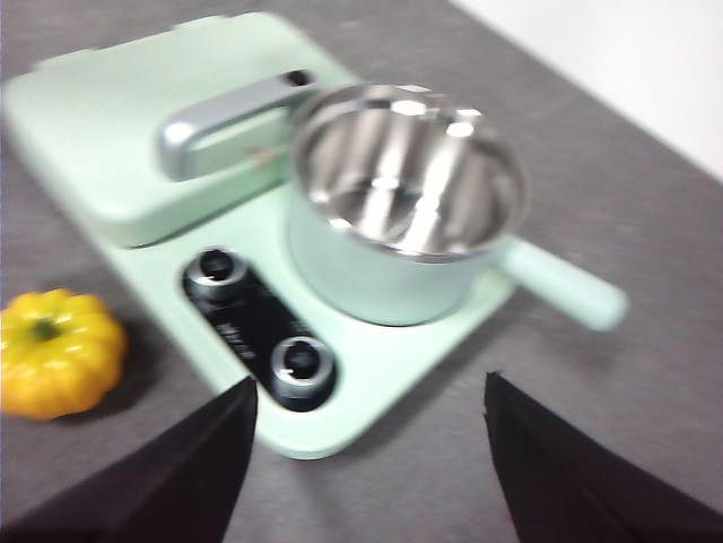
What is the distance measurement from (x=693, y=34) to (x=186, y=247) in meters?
0.610

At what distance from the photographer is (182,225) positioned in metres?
0.359

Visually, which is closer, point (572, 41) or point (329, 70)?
point (329, 70)

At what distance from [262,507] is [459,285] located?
0.190m

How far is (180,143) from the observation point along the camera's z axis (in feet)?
1.085

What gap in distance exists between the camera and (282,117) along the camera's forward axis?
0.391m

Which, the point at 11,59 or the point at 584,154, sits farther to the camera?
the point at 584,154

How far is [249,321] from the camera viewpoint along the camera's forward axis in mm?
333

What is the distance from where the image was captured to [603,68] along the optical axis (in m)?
0.677

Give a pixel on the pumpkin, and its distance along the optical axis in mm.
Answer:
(57,351), 303 mm

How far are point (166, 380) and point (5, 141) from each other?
27.2 centimetres

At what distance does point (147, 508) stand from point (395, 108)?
1.116 ft

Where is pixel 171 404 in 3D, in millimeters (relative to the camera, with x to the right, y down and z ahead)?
(-136, 92, 350)

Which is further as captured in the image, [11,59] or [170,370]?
[11,59]

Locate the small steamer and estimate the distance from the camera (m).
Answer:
(401, 214), 0.387 m

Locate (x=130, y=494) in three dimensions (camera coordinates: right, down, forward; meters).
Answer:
(-0.035, 0.033, 0.074)

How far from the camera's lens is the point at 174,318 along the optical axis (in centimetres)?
32.6

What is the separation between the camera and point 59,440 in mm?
324

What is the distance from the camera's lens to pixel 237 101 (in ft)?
1.152
